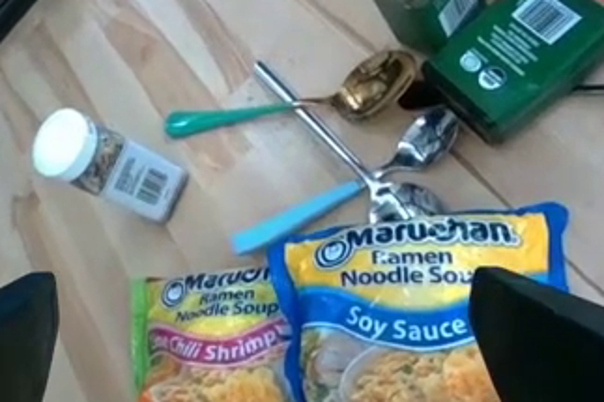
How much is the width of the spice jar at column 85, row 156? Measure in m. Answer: Maybe 0.040 m.
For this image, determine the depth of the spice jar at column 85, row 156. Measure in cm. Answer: Somewhere near 36.6 cm.
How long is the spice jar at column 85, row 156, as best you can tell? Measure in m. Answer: My estimate is 0.107 m.
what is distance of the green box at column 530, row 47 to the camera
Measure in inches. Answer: Its depth is about 12.3 in.
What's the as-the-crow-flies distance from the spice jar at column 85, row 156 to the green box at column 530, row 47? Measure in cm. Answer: About 25.2 cm apart.
